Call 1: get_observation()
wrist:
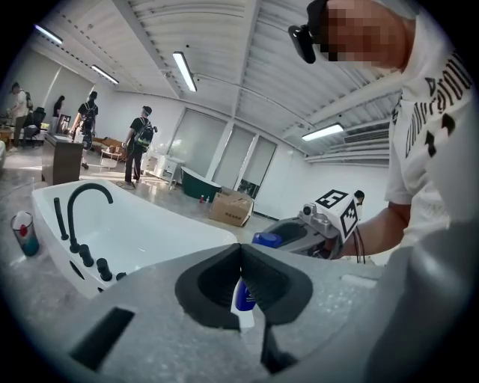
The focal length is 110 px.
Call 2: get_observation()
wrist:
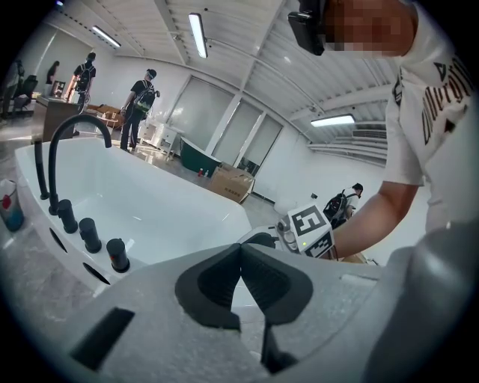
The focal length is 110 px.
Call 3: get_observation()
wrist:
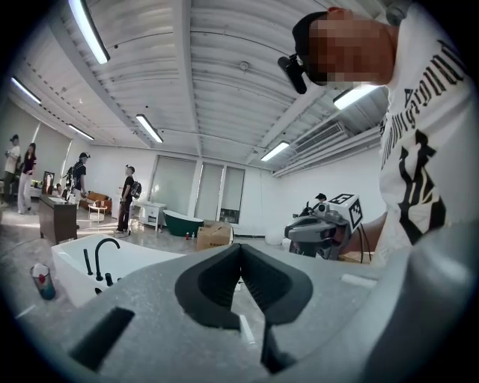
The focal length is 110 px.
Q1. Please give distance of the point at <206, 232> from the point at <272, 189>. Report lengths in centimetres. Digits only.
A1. 321

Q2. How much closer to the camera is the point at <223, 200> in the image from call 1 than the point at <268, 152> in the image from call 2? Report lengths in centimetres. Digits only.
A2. 147

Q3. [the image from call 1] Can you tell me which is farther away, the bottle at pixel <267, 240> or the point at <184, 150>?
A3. point at <184, 150>

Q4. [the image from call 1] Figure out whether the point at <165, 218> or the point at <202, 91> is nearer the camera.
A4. point at <165, 218>

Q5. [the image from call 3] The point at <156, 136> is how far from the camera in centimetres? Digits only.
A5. 235

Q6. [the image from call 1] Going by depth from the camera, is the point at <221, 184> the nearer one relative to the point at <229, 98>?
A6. no

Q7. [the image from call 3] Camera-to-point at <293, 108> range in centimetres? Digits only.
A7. 153

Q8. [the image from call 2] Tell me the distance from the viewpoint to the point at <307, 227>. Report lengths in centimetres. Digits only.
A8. 17

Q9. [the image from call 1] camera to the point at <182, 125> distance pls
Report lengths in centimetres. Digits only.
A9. 332

